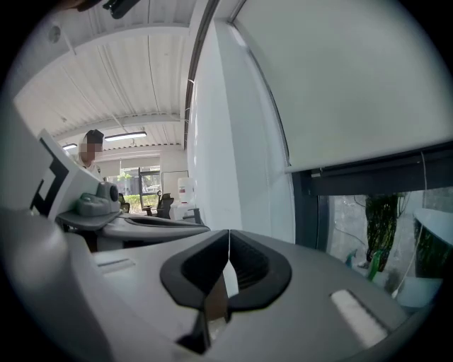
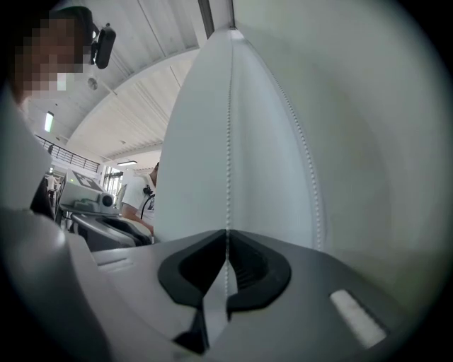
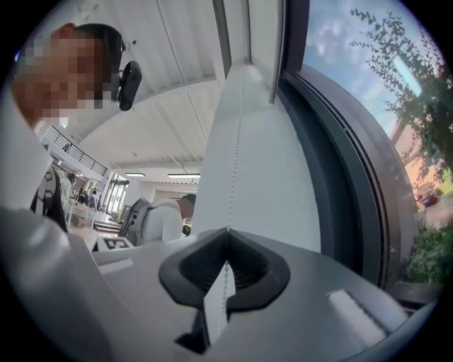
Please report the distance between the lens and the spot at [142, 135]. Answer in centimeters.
about 214.8 centimeters
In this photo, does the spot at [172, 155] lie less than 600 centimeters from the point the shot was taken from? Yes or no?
yes
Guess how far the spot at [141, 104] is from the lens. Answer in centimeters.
about 136.3 centimeters
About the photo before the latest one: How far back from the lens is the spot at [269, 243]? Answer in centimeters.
about 7.4 centimeters
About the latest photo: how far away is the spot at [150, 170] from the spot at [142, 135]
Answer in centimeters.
about 157.3 centimeters
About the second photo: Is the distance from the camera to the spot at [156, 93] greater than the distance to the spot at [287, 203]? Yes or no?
yes
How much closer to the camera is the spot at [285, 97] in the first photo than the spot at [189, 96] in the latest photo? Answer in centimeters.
108.4 centimeters
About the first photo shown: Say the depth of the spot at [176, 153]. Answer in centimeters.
about 376.2 centimeters
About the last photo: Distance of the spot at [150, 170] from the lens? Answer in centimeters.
about 335.6 centimeters
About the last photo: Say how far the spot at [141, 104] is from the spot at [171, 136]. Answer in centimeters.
about 92.9 centimeters
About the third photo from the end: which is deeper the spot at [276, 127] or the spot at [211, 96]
the spot at [211, 96]
